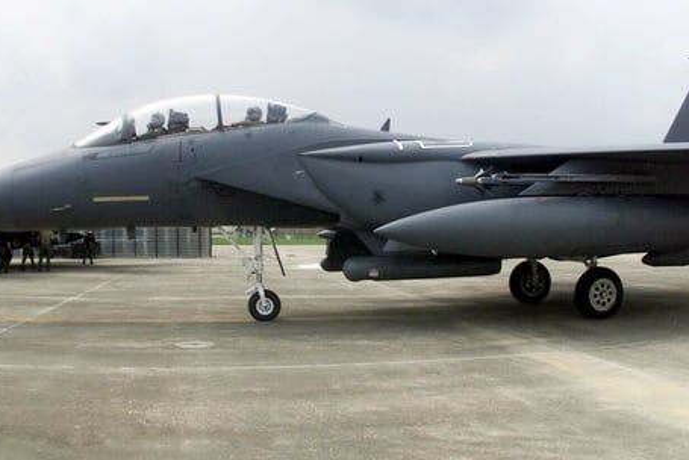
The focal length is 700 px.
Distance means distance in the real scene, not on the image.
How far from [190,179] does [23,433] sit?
4.89 meters

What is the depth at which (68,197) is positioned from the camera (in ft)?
28.4

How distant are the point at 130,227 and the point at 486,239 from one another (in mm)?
4587

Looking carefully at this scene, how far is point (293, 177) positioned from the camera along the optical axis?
355 inches

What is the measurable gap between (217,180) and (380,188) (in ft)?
6.88

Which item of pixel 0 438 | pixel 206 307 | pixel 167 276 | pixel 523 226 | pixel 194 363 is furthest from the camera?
pixel 167 276

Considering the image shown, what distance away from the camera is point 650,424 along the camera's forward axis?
15.3ft

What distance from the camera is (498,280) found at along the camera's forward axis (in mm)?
16052

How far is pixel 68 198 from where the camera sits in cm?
867

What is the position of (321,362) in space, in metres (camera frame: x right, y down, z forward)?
(-0.22, 1.24, 6.61)

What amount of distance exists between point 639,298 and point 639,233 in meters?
3.45

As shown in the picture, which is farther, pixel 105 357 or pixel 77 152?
pixel 77 152

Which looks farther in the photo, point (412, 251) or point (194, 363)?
point (412, 251)

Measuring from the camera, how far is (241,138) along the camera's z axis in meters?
8.97

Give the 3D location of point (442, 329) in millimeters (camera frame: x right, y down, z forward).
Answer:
(1190, 1204, 8683)

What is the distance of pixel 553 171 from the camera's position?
919 cm

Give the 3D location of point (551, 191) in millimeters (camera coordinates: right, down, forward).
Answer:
(2604, -491, 9023)

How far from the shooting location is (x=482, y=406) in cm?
509

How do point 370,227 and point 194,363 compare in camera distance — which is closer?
point 194,363

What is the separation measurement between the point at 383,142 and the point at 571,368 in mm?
4223

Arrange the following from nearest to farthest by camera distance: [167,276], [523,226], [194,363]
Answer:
[194,363], [523,226], [167,276]

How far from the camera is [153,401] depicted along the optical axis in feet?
16.8

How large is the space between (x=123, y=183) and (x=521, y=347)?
5.13 m
